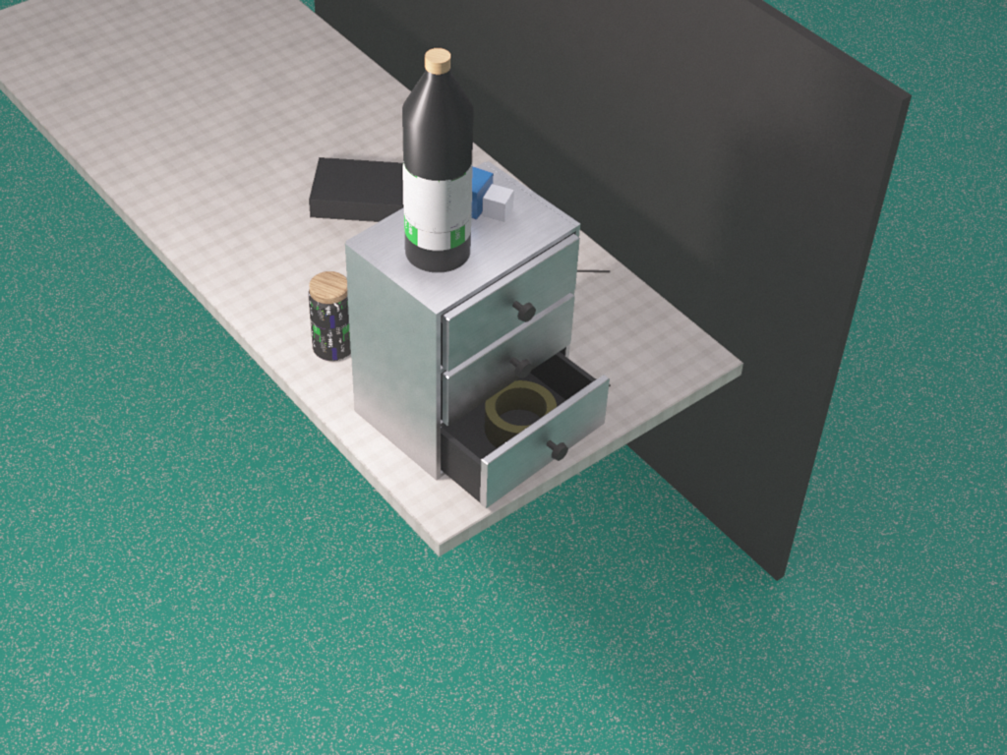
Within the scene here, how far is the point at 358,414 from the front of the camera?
2.338 m

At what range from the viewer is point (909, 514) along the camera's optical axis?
10.508 ft

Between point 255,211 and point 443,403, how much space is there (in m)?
0.684

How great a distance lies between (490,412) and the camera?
2270 mm

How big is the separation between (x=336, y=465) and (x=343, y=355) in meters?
0.876

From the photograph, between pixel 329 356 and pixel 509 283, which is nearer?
pixel 509 283

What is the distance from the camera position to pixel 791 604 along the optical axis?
3.039 m

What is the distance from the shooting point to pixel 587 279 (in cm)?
256.0

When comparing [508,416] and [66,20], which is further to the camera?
[66,20]

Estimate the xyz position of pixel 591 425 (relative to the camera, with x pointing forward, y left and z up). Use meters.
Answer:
(2.301, -0.129, -0.070)

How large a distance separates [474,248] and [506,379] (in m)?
0.213

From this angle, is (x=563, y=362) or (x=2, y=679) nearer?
(x=563, y=362)

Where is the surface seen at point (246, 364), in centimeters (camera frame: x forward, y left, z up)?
(344.1, 56.4, 2.9)

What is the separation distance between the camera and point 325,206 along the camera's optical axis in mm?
2625

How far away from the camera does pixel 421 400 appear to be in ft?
7.103

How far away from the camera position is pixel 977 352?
353.6 centimetres

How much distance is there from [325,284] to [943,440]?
1597 mm
